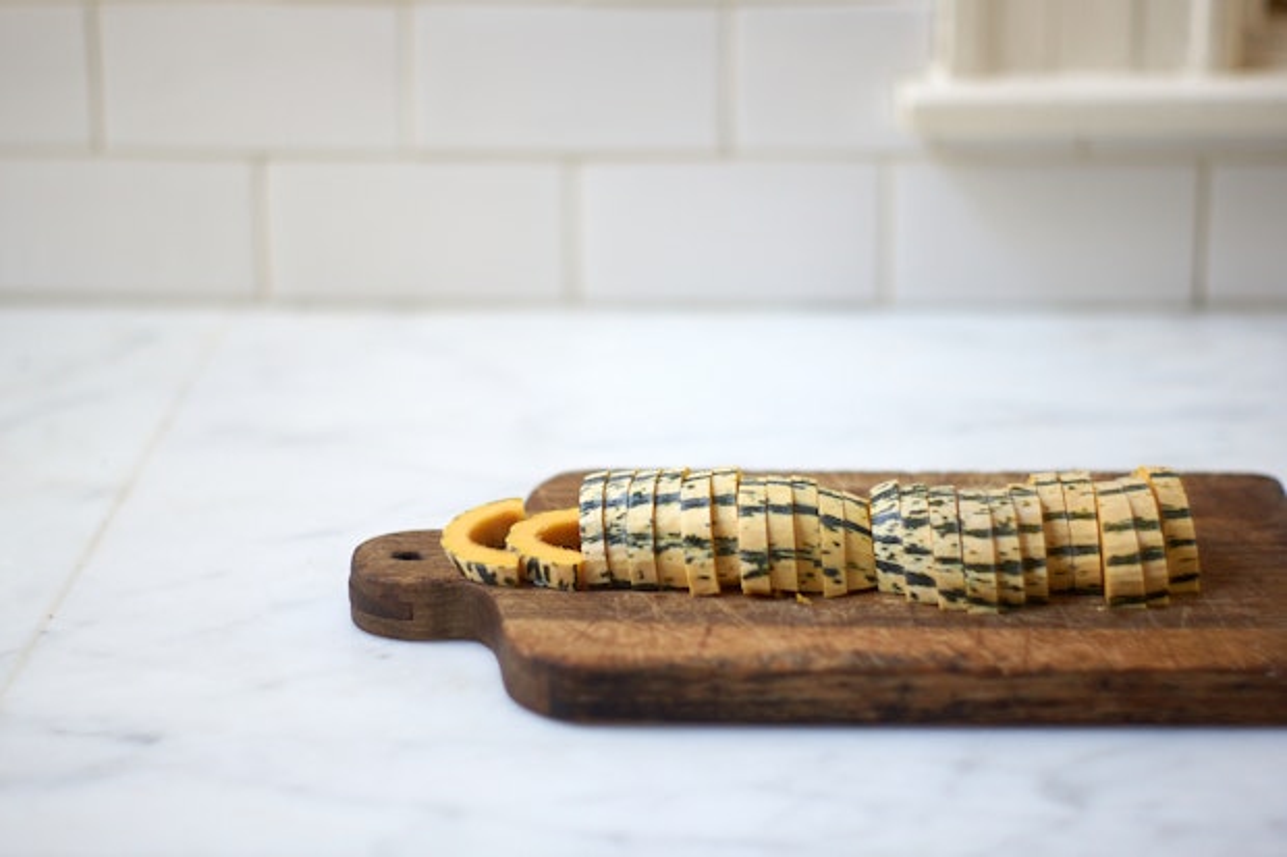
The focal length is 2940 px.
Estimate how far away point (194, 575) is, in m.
1.111
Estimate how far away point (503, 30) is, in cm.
147.4
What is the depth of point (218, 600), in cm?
108.1
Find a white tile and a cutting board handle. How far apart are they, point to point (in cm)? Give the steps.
White tile: at (1043, 233), depth ≈ 148.7 cm
Cutting board handle: at (416, 592), depth ≈ 104.0 cm
Difference in the image plane ≈ 32.3 cm
Depth difference = 148.7 − 104.0 = 44.7 cm
Total distance = √(difference in the image plane² + depth difference²) = √(32.3² + 44.7²) = 55.1 cm
